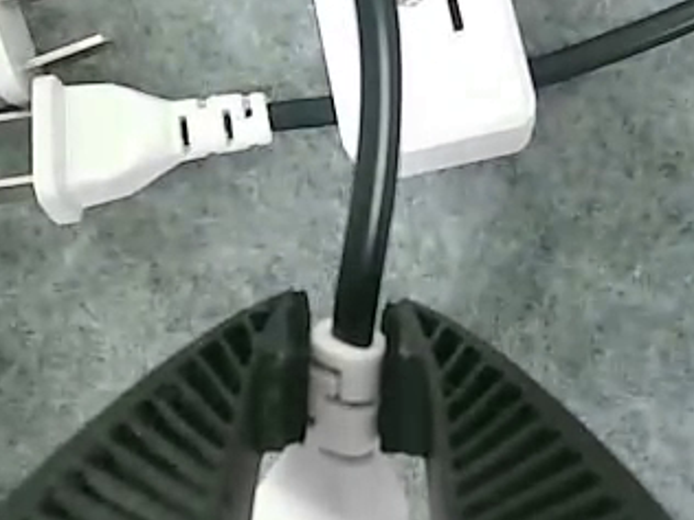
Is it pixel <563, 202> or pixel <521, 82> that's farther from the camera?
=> Pixel <563, 202> is deeper.
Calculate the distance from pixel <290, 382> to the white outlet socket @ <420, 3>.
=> 7 centimetres or so.
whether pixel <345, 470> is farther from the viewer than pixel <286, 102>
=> No
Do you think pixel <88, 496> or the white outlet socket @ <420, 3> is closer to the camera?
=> pixel <88, 496>
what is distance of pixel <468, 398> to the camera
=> I'd estimate 11 centimetres.
